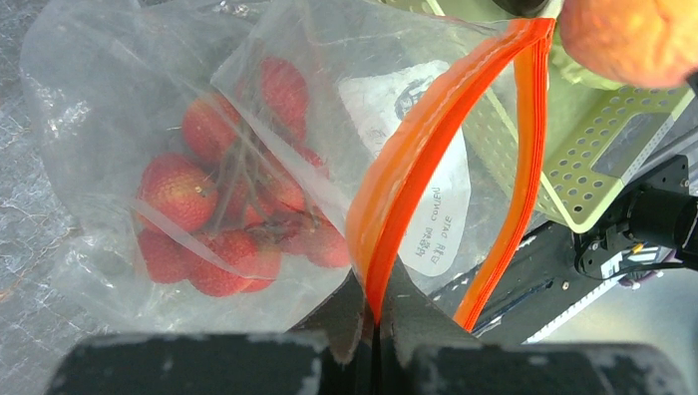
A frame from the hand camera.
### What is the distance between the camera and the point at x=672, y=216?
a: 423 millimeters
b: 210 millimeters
a

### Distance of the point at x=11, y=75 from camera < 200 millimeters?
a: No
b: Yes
a

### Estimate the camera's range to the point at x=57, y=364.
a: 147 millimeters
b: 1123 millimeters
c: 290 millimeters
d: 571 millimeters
c

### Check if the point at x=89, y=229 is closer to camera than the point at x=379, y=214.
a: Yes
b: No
b

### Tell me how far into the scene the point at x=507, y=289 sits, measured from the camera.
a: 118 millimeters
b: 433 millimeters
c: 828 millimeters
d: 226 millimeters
b

